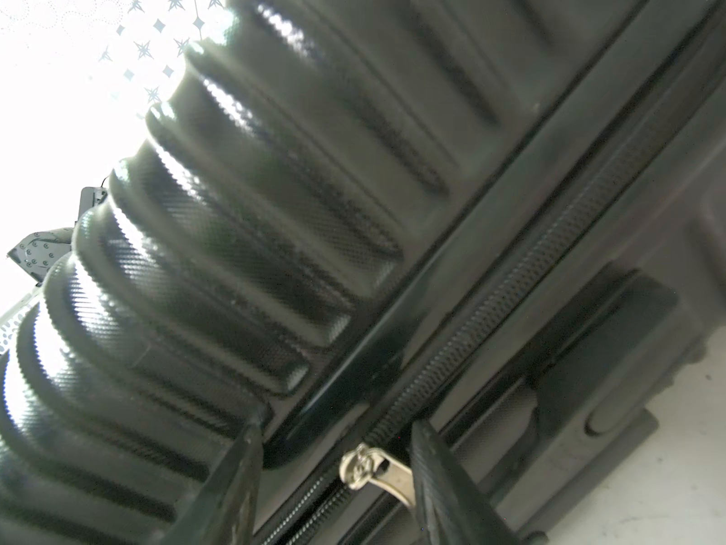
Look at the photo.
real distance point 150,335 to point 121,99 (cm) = 80
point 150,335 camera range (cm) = 7
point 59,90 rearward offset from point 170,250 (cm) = 48
